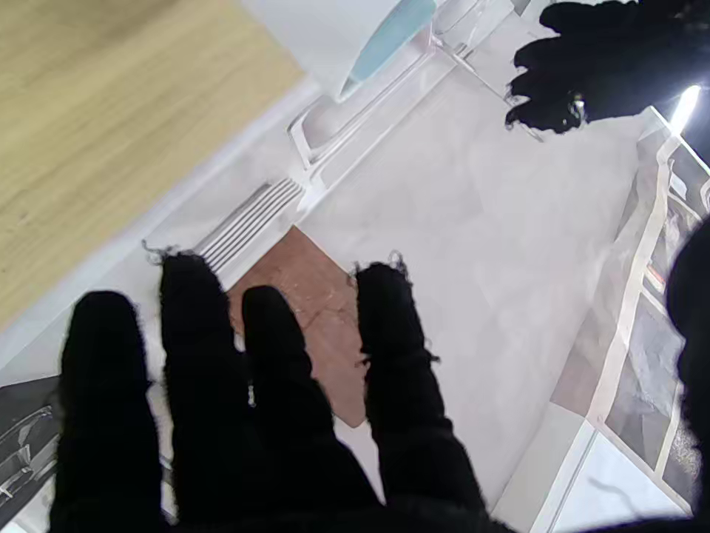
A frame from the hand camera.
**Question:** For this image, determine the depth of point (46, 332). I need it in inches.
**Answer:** About 17.7 in.

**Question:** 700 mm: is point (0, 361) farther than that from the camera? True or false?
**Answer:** False.

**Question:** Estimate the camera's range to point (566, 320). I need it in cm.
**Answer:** About 72.4 cm.

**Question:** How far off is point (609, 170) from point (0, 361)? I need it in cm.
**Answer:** About 110.5 cm.

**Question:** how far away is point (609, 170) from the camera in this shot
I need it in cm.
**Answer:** About 90.3 cm.

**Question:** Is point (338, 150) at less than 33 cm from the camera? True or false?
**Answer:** False.

